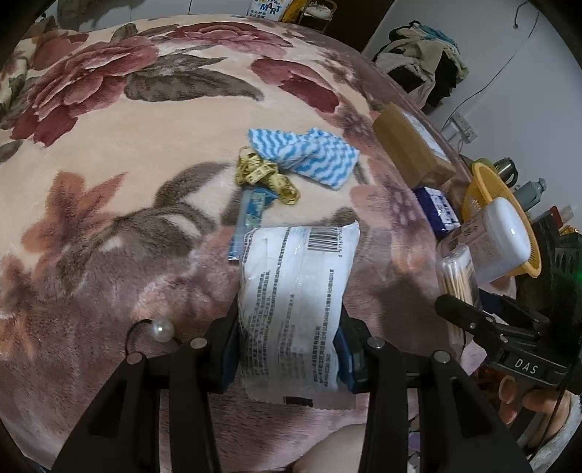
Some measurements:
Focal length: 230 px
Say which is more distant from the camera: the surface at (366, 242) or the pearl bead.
The surface at (366, 242)

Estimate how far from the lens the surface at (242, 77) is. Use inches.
Around 13.8 inches

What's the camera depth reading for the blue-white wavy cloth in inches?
Around 9.9 inches

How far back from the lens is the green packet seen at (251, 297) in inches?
Not in frame

